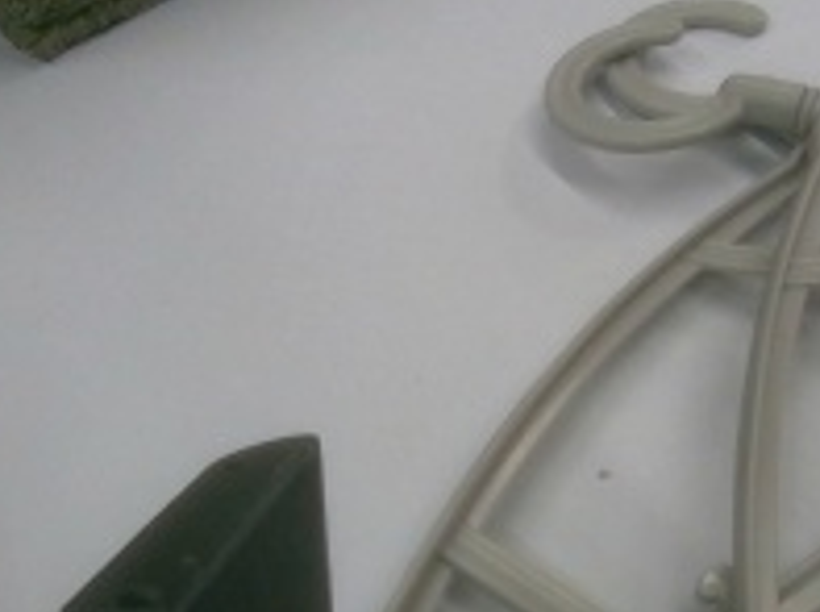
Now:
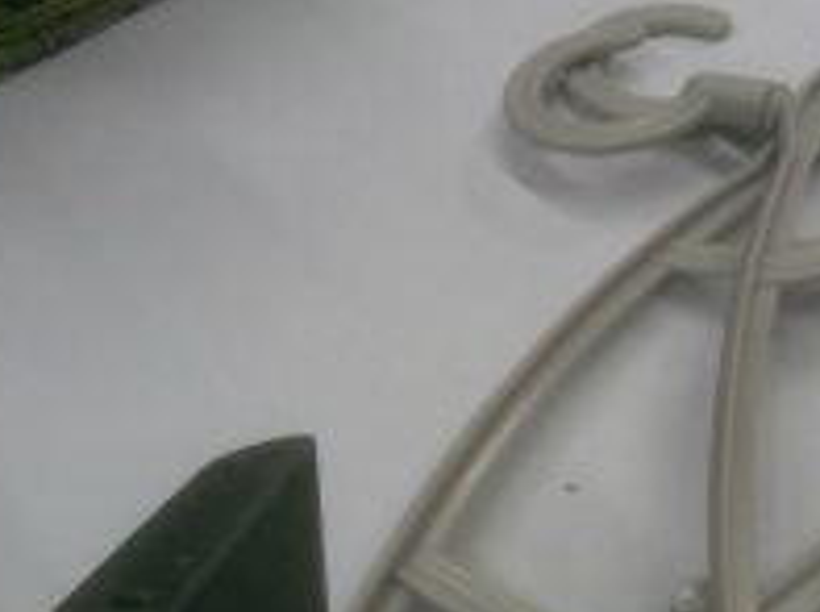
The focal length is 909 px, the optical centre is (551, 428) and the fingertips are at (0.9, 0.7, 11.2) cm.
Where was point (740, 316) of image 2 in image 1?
[769, 316]
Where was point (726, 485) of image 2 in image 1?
[752, 477]
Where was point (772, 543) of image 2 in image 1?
[793, 533]
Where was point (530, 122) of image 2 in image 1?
[570, 117]
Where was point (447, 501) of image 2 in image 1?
[489, 485]
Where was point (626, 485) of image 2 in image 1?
[656, 473]
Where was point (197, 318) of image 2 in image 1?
[248, 300]
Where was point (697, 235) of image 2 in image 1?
[730, 233]
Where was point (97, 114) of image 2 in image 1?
[148, 94]
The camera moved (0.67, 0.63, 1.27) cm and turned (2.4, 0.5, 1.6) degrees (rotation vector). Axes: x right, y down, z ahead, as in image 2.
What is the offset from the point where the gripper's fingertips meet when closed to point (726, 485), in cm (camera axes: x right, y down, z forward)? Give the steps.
In image 1: (752, 477)
Lens distortion: small
Corrected for the turn = (752, 477) rotated by (-2.4, -0.5, -1.6) degrees = (746, 510)
Disparity in y = 510 - 485 = 25 px
Pixels from centre = 510 - 428 = 82 px
Depth = (focal length * move down - pixels from centre * move ahead) / disparity = (909 * 0.63 - 82 * 1.27) / 25 = (572.67 - 104.14) / 25 = 468.53 / 25 = 18.7 cm
Right of the camera = (x - centre x) * depth / focal length = (726 - 551) * 18.7 / 909 = 3.6 cm
Down from the camera = (y - centre y) * depth / focal length = (485 - 428) * 18.7 / 909 = 1.2 cm
Offset = (right, down, depth) - fingertips = (3.6, 1.2, 18.7) - (0.9, 0.7, 11.2) = (2.7, 0.5, 7.5) cm
Would the fingertips close on that exact spot? no
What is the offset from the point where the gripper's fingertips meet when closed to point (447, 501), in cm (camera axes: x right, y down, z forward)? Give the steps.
In image 1: (489, 485)
Lens distortion: small
Corrected for the turn = (489, 485) rotated by (-2.4, -0.5, -1.6) degrees = (483, 525)
Disparity in x = 483 - 447 = 36 px
Pixels from centre = 483 - 551 = -68 px
Depth = (focal length * move right - pixels from centre * move ahead) / disparity = (909 * 0.67 - (-68) * 1.27) / 36 = (609.03 - (-86.36)) / 36 = 695.39 / 36 = 19.3 cm
Right of the camera = (x - centre x) * depth / focal length = (447 - 551) * 19.3 / 909 = -2.2 cm
Down from the camera = (y - centre y) * depth / focal length = (501 - 428) * 19.3 / 909 = 1.5 cm
Offset = (right, down, depth) - fingertips = (-2.2, 1.5, 19.3) - (0.9, 0.7, 11.2) = (-3.1, 0.8, 8.1) cm
Would the fingertips close on that exact spot? no
